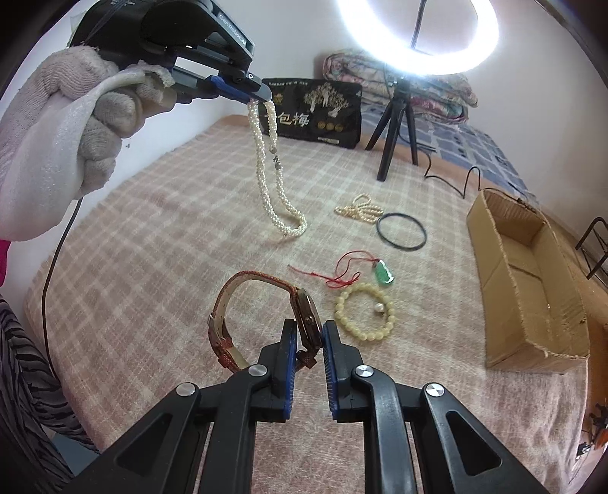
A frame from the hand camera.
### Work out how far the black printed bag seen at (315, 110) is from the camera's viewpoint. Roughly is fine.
17 inches

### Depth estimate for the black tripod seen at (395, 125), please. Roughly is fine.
13 inches

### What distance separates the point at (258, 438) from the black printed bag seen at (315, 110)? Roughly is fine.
22 inches

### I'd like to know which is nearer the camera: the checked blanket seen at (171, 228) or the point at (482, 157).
the checked blanket seen at (171, 228)

